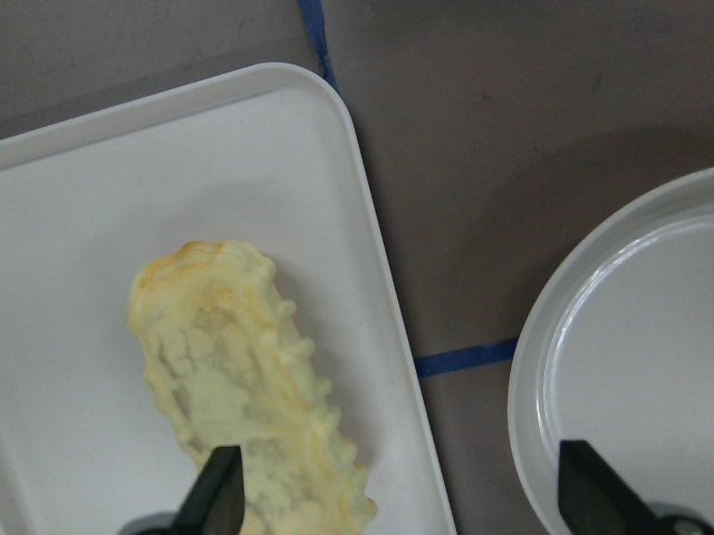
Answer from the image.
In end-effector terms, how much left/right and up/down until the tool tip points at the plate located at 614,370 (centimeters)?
right 10.2 cm; up 0.3 cm
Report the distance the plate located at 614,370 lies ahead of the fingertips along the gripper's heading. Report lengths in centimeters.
7.3 cm
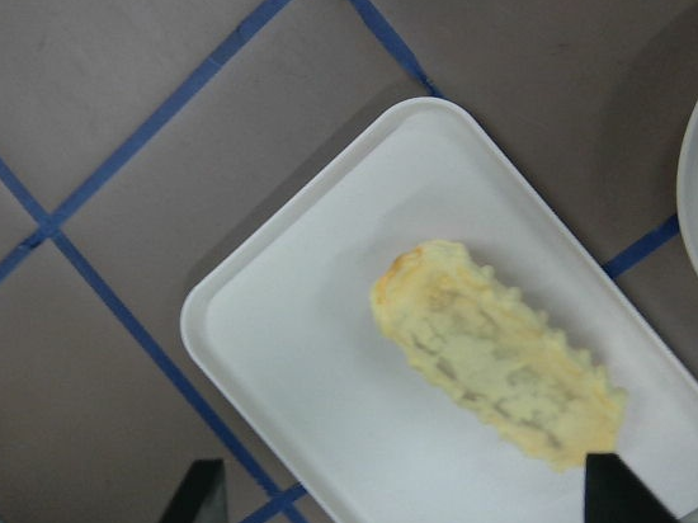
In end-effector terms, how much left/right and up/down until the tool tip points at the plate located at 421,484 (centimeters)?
right 2.7 cm; down 10.6 cm
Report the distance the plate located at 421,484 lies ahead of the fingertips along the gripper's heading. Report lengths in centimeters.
19.6 cm
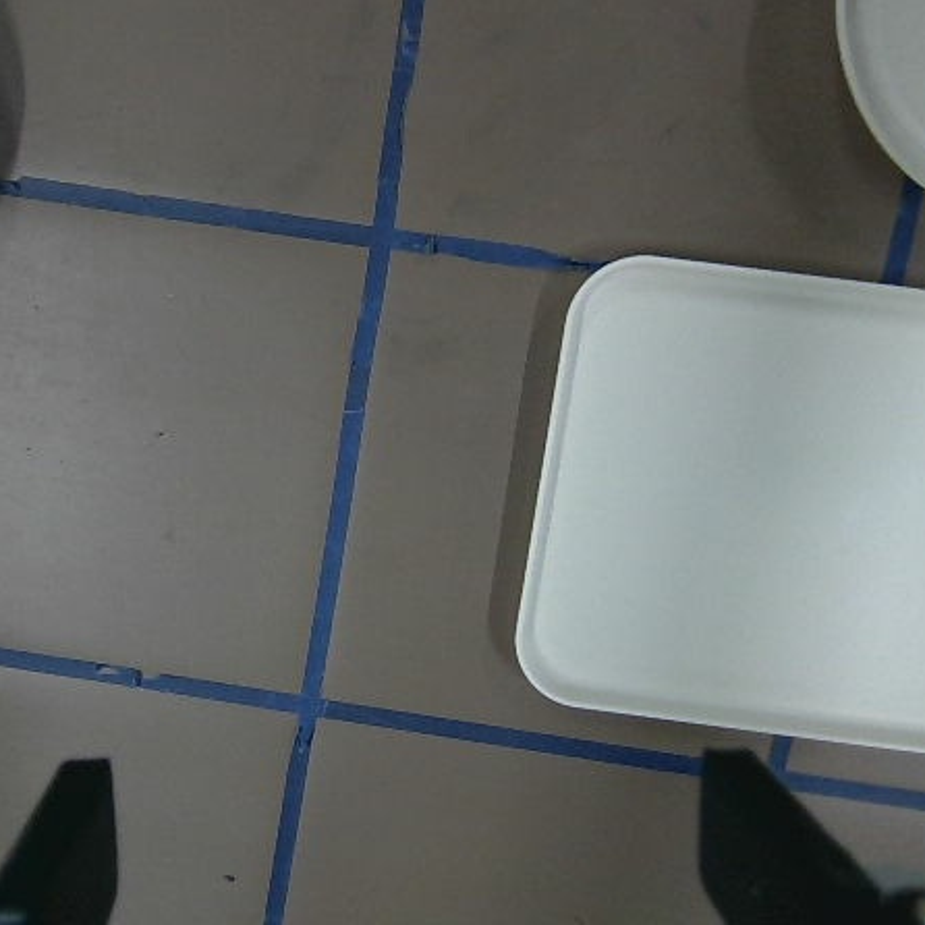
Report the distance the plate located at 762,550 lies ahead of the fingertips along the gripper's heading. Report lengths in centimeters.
30.1 cm
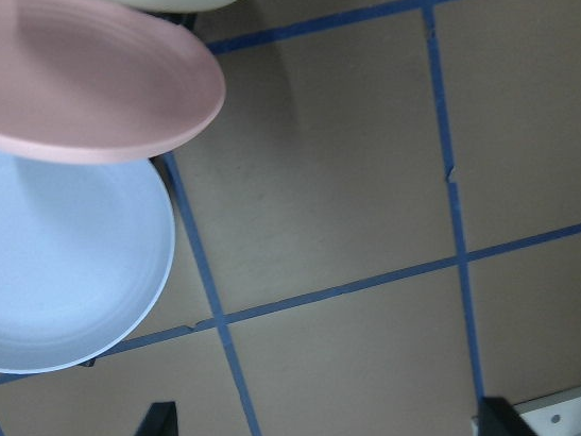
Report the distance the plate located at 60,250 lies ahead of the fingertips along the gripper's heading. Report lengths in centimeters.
25.0 cm
